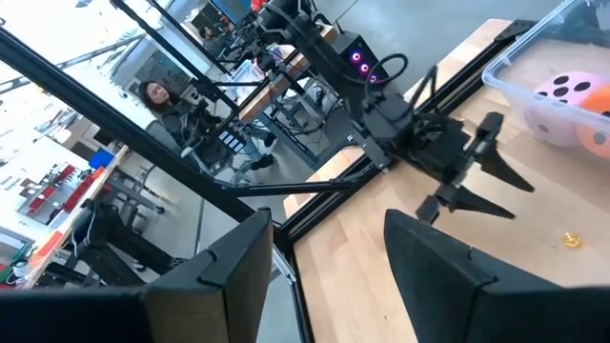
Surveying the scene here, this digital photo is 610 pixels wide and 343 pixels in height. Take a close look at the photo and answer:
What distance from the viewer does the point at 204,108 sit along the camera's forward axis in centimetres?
206.7

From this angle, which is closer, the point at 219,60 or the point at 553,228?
the point at 553,228

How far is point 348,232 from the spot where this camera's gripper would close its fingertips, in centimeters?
57.7

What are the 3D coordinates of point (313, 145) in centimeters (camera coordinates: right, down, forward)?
(7.3, -19.4, 250.5)

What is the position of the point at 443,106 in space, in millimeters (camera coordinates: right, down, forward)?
(309, -140, 683)

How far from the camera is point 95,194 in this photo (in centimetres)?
412.6

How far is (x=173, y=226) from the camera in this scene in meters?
3.99

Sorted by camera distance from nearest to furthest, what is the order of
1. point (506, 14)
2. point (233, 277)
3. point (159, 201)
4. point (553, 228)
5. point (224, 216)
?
1. point (233, 277)
2. point (553, 228)
3. point (506, 14)
4. point (224, 216)
5. point (159, 201)

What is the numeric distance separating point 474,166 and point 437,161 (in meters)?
0.19

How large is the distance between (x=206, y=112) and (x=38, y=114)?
394.1 centimetres

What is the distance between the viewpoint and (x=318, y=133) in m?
2.59

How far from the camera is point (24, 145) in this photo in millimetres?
4246

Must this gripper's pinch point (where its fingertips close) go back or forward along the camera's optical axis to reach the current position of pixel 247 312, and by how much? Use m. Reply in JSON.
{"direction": "back", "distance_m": 0.035}

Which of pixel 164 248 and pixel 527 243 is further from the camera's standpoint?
pixel 164 248

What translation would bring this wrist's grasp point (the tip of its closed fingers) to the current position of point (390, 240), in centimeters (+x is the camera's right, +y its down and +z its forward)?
(1.8, 0.5, -0.7)

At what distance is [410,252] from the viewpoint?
0.283 feet

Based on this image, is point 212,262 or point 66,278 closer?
point 212,262

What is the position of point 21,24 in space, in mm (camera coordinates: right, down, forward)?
(-3236, -1660, 3531)

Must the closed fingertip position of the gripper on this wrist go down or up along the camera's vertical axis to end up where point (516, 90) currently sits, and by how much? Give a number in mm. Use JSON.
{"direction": "up", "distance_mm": 124}

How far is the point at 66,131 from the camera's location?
4605 mm

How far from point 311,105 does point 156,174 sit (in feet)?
12.44

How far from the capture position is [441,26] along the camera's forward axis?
2.58 meters

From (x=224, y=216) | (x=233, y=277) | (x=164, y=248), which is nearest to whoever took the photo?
(x=233, y=277)

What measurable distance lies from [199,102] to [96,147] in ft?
12.29

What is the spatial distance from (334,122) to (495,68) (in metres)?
2.08

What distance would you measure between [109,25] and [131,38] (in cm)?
30.5

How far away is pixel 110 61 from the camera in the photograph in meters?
4.45
